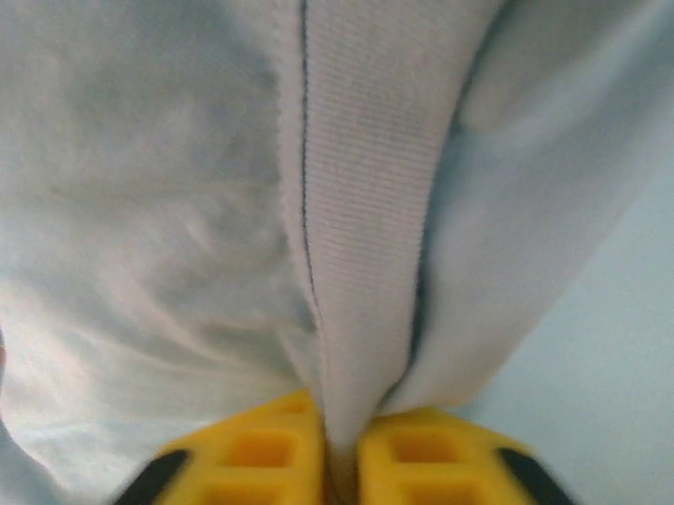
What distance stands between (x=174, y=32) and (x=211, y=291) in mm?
48

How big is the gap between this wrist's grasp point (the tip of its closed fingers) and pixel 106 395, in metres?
0.06

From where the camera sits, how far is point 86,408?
11.4cm

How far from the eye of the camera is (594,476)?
0.11m

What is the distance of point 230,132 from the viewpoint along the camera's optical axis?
0.07 metres

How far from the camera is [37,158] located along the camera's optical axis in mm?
84

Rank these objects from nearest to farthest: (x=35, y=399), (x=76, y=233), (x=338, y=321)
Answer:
(x=338, y=321) → (x=76, y=233) → (x=35, y=399)

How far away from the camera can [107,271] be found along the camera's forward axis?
0.297 feet

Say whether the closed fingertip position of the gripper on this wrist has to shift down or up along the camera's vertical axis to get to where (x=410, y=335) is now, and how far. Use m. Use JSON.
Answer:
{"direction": "up", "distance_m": 0.020}

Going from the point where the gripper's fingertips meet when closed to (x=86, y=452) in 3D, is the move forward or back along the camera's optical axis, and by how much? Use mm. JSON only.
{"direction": "forward", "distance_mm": 32}

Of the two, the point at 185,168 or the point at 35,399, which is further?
the point at 35,399

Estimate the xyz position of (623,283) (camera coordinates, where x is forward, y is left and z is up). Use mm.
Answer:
(105, -73, -9)

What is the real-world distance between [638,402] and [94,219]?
0.14 metres

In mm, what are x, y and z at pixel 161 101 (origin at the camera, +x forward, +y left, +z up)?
(74, 33, 27)

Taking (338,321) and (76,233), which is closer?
(338,321)

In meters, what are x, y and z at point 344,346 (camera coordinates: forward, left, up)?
(0.067, -0.001, -0.016)

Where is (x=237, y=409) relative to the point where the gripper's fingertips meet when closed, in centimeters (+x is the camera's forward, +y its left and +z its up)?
(0.8, 2.6, -0.4)

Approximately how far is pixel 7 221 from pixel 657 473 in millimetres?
168

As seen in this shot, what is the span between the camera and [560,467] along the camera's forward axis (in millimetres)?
111

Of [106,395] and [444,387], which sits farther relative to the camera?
[106,395]

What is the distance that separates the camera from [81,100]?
0.08 m

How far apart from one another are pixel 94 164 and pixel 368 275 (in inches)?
2.26

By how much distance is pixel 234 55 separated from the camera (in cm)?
6.9

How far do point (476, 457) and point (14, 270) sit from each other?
10.7 centimetres

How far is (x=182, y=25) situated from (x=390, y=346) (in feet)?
0.21

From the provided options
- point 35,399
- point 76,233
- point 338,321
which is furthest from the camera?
point 35,399

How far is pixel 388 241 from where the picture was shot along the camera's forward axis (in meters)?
0.06
